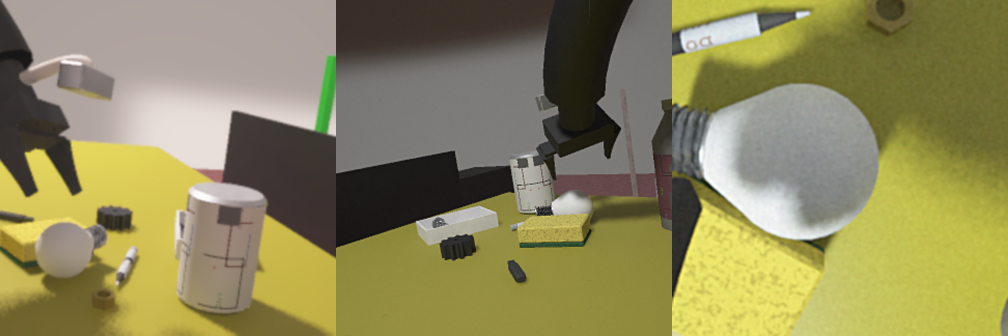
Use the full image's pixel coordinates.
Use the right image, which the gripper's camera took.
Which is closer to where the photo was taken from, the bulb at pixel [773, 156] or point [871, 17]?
bulb at pixel [773, 156]
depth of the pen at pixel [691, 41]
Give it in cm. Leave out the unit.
16.5
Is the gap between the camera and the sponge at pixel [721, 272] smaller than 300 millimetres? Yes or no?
yes
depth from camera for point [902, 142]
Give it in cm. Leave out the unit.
18.3
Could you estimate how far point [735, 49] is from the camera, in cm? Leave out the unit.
17.6
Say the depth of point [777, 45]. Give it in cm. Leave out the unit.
17.6
